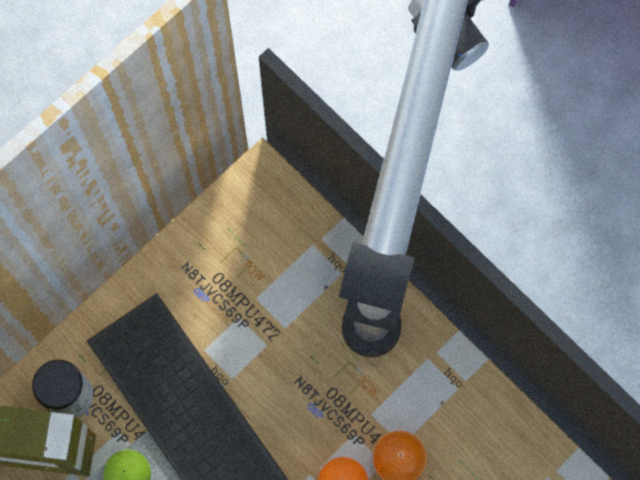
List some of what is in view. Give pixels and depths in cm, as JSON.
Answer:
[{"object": "can", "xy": [62, 388], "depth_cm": 217.6}]

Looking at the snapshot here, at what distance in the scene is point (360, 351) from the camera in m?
2.27

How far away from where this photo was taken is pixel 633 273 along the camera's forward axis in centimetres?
313.3

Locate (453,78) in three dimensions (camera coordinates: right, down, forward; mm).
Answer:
(288, -348, 3243)

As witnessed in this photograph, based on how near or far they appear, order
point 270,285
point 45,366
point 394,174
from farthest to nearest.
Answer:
point 270,285, point 45,366, point 394,174

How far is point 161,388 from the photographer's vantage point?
226.8 cm

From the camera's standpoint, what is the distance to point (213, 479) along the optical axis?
7.329ft

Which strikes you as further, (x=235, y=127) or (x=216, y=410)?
(x=235, y=127)

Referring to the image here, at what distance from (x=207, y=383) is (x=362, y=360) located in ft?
0.78

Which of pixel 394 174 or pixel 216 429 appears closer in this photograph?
pixel 394 174

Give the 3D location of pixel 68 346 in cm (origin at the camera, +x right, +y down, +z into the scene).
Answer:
(-38.5, 16.3, 230.4)

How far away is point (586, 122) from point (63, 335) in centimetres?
138.4

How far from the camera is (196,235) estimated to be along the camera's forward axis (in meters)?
2.35

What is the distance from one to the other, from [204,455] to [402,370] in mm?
326

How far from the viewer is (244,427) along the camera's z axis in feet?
7.40

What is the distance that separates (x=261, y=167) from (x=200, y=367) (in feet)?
1.10

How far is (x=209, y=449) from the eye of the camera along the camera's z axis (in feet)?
7.37

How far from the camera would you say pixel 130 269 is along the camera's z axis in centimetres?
233.5
